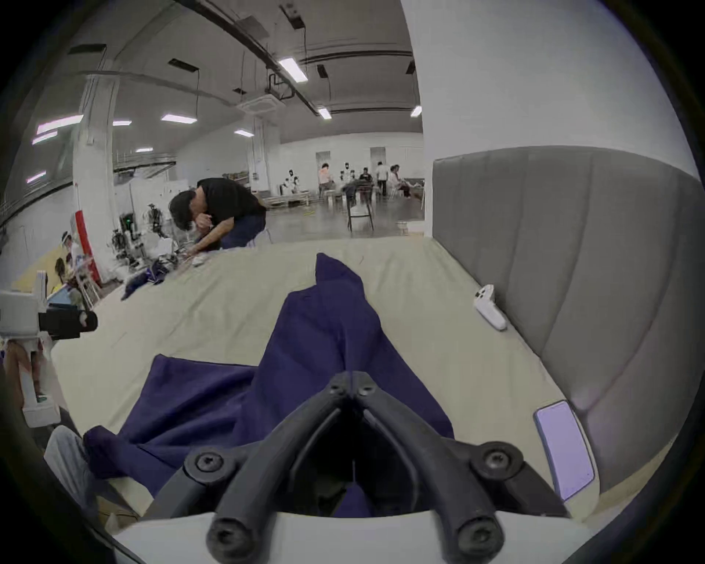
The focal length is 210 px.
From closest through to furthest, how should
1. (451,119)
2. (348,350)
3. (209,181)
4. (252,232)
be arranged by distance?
1. (348,350)
2. (451,119)
3. (209,181)
4. (252,232)

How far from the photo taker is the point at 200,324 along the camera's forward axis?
45.2cm

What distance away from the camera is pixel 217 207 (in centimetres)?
112.1

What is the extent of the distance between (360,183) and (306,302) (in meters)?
2.865

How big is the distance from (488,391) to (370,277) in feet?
1.468

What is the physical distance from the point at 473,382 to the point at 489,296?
8.70 inches

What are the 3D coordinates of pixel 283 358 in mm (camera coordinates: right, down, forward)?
(-119, 132, 333)

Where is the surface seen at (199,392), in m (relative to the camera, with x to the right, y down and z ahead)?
(-0.254, 0.182, 0.252)

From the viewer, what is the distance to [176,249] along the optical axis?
3.120ft

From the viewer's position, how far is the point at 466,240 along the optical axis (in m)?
0.601

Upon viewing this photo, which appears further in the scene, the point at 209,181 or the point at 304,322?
the point at 209,181

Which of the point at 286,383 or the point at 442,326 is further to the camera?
the point at 442,326

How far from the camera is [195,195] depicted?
1.014m

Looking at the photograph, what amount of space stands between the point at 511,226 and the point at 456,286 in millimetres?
232

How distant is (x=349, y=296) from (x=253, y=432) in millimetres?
339

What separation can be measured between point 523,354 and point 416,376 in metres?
0.233

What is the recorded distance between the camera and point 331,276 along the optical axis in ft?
1.946

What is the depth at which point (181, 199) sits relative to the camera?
958 millimetres

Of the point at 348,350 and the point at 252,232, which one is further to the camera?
the point at 252,232

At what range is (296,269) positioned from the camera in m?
0.718

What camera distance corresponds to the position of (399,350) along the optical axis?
36.4cm

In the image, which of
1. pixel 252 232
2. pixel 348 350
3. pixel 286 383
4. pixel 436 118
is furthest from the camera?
pixel 252 232

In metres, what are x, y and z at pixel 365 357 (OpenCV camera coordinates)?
(0.021, 0.121, 0.321)
